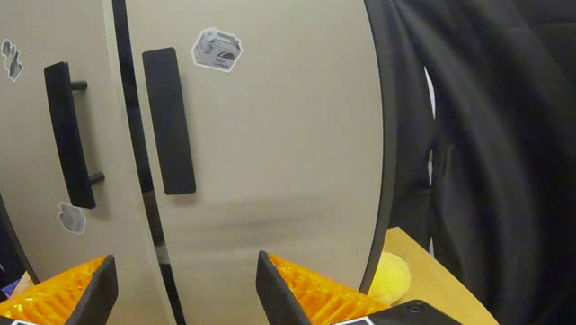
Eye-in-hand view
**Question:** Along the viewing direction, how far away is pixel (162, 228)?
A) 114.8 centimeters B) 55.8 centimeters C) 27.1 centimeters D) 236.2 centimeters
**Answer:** C

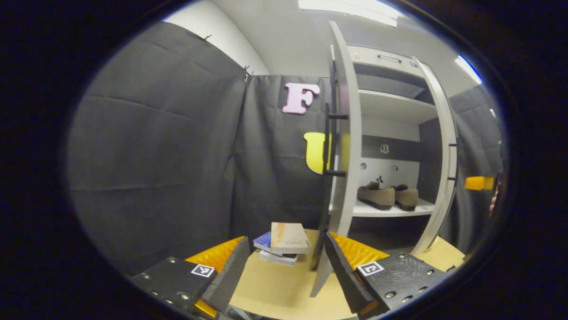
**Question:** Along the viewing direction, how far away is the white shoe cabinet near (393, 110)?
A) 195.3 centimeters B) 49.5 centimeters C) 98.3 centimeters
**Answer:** B

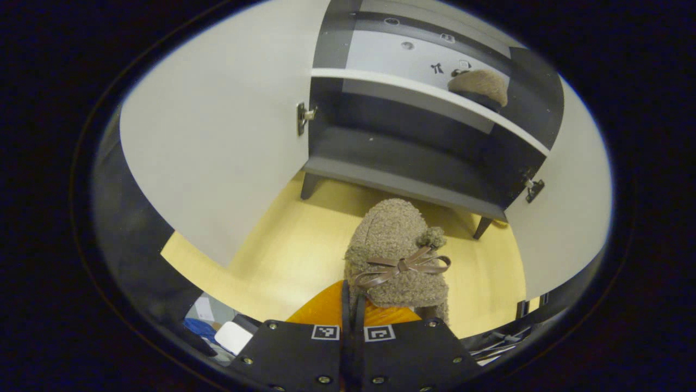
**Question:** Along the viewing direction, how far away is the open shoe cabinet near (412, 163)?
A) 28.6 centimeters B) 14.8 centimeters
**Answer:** A

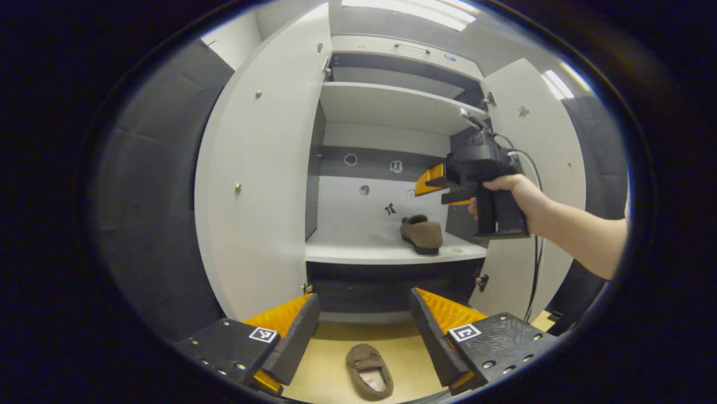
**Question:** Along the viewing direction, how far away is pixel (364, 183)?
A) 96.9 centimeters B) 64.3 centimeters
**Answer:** B

